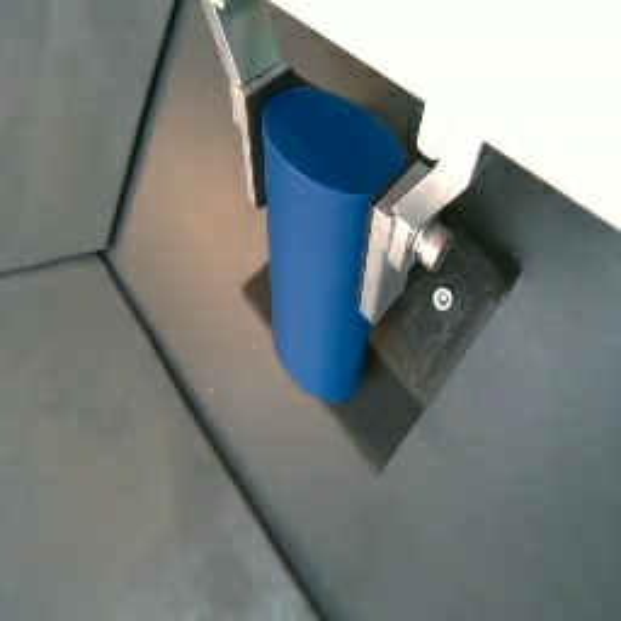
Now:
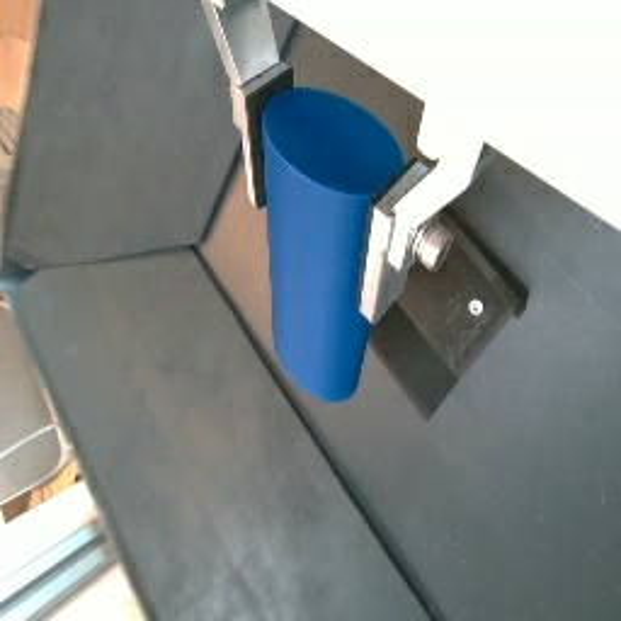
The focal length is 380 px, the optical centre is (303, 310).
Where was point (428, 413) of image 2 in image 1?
[380, 463]
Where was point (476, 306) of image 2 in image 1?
[443, 297]
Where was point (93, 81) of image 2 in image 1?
out of view
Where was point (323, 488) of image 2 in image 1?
[255, 565]
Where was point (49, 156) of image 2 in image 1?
out of view
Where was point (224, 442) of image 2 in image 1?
[124, 507]
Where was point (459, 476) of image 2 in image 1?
[435, 548]
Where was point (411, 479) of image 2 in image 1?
[370, 550]
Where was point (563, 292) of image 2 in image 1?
[573, 265]
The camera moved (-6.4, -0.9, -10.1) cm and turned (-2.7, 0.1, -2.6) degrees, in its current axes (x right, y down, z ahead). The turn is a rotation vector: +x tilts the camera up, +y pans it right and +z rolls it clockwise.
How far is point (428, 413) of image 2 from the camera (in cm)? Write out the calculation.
Same point in image 1: (380, 463)
Lens distortion: small, but non-square pixels can throw off triangulation
Depth by eye: about 31.1 cm
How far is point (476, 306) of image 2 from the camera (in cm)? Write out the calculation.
Same point in image 1: (443, 297)
Lens distortion: small
Without the rotation = (443, 297) rotated by (2.7, -0.1, 2.6) degrees = (443, 285)
Disparity in x = 443 - 476 = -33 px
Pixels from centre = 443 - 303 = 140 px
Depth = (focal length * move right - pixels from centre * move ahead) / disparity = (380 * (-6.4) - 140 * (-10.1)) / (-33) = (-2432 - (-1414)) / (-33) = -1018 / (-33) = 30.8 cm
